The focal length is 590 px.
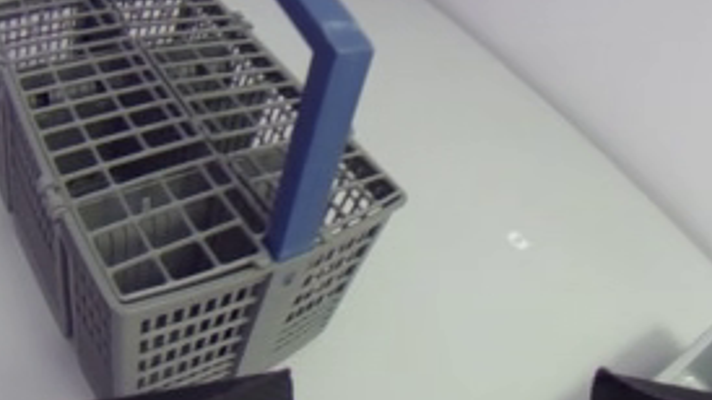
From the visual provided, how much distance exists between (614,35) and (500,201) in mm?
296

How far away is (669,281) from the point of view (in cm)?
53.2

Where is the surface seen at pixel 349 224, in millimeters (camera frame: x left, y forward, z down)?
(3, 251, 10)

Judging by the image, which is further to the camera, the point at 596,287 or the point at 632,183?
the point at 632,183

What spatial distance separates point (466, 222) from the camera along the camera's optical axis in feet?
1.585

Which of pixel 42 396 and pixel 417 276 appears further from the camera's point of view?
pixel 417 276

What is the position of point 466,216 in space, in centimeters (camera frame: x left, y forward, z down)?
(-9.2, 48.8, 1.4)

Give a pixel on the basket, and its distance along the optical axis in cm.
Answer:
(162, 185), 22.6 cm

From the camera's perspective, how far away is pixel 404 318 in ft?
1.258

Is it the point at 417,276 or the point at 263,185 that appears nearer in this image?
the point at 263,185

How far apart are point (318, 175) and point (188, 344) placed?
0.278ft

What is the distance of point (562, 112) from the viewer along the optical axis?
0.725 m

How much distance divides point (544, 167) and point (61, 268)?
0.496 m

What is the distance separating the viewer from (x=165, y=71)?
0.279 m

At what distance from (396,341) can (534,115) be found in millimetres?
411

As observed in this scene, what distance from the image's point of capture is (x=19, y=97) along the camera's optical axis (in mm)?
232

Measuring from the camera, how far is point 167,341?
210 mm

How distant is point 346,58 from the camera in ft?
0.580
